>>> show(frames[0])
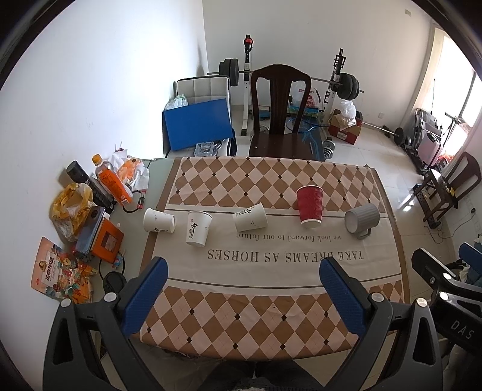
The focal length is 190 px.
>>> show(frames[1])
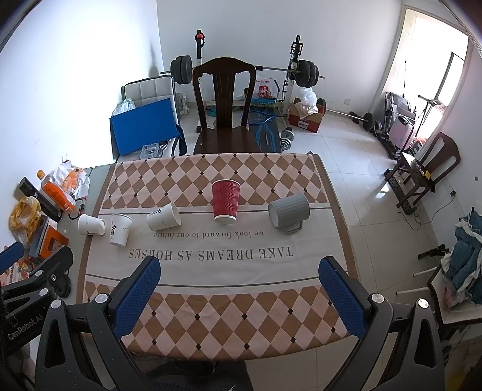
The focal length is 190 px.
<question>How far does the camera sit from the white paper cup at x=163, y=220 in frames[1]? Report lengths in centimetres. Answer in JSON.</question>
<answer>{"answer_cm": 49.4}</answer>
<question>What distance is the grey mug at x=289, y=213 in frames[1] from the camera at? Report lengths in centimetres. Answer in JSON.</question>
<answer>{"answer_cm": 50.6}</answer>
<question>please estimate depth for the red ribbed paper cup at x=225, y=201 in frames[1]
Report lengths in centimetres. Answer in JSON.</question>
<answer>{"answer_cm": 52.3}</answer>
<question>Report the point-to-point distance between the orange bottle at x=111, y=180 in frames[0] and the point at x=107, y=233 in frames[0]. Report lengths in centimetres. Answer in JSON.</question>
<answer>{"answer_cm": 17.2}</answer>
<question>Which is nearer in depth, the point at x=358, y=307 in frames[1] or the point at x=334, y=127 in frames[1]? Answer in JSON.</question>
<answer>{"answer": "point at x=358, y=307 in frames[1]"}</answer>
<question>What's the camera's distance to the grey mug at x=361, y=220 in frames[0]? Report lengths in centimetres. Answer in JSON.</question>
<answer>{"answer_cm": 47.5}</answer>
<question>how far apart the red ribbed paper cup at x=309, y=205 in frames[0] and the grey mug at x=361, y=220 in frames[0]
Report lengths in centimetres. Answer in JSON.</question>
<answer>{"answer_cm": 17.6}</answer>
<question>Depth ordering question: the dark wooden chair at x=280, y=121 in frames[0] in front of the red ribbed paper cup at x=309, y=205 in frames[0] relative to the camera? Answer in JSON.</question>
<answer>{"answer": false}</answer>
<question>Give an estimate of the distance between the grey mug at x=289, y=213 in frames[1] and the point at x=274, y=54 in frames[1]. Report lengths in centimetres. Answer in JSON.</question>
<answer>{"answer_cm": 211.4}</answer>
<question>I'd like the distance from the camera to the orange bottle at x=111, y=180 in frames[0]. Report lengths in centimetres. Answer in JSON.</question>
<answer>{"answer_cm": 49.2}</answer>
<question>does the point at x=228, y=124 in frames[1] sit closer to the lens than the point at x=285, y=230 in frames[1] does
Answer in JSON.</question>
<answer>{"answer": false}</answer>
